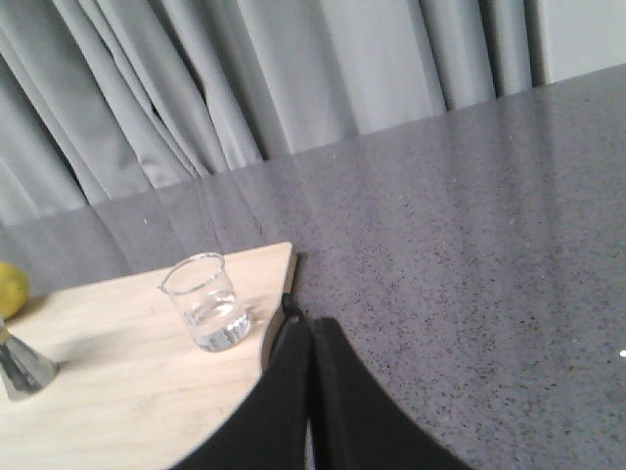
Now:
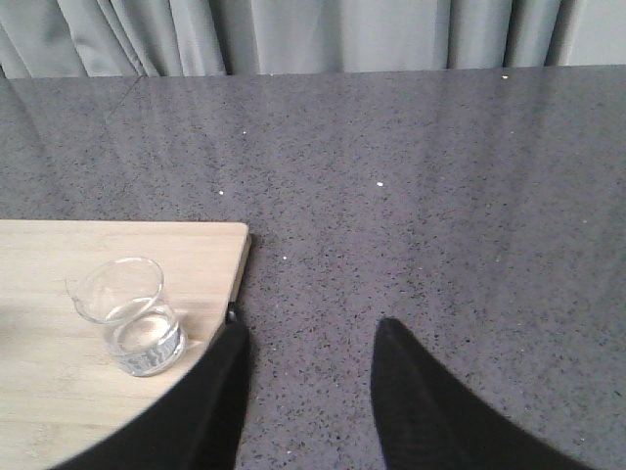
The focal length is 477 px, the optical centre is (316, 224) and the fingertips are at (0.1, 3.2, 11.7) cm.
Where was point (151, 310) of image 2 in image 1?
[220, 300]
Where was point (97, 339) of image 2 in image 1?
[181, 336]
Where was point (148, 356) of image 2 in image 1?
[224, 334]
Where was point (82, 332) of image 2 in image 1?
[168, 335]
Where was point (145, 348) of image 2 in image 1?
[220, 326]
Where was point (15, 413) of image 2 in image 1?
[122, 394]
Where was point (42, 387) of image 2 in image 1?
[141, 374]
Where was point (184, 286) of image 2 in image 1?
[246, 290]
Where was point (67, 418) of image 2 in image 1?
[162, 388]
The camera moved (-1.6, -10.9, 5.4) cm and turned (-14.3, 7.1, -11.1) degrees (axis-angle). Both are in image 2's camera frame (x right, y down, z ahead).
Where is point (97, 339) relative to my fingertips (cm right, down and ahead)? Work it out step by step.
Same point in image 1: (181, 336)
Lens distortion: small
With the camera's turn undone = (181, 336) rotated by (14.3, -7.1, 11.1) degrees = (110, 183)
Shift in y = 183 - 339 = -156 px
Pixels from centre = 183 - 224 = -41 px
Depth = (focal length * move down - pixels from centre * move ahead) / shift = (477 * (-10.9) - (-41) * 5.4) / (-156) = (-5199.3 - (-221.4)) / (-156) = -4977.9 / (-156) = 31.9 cm
Right of the camera ~ -14.5 cm
Down from the camera ~ 7.6 cm
From the fingertips = (right, down, depth) - fingertips = (-14.5, 7.6, 31.9) - (0.1, 3.2, 11.7) = (-14.6, 4.4, 20.2) cm
Would closing now pinch that exact spot? no
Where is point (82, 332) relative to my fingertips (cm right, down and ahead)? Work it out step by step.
Same point in image 1: (168, 335)
Lens distortion: small
With the camera's turn undone = (168, 335) rotated by (14.3, -7.1, 11.1) degrees = (96, 180)
Shift in y = 180 - 332 = -152 px
Pixels from centre = 180 - 224 = -44 px
Depth = (focal length * move down - pixels from centre * move ahead) / shift = (477 * (-10.9) - (-44) * 5.4) / (-152) = (-5199.3 - (-237.6)) / (-152) = -4961.7 / (-152) = 32.6 cm
Right of the camera ~ -15.8 cm
Down from the camera ~ 7.3 cm
From the fingertips = (right, down, depth) - fingertips = (-15.8, 7.3, 32.6) - (0.1, 3.2, 11.7) = (-15.9, 4.1, 20.9) cm
Would closing now pinch that exact spot? no
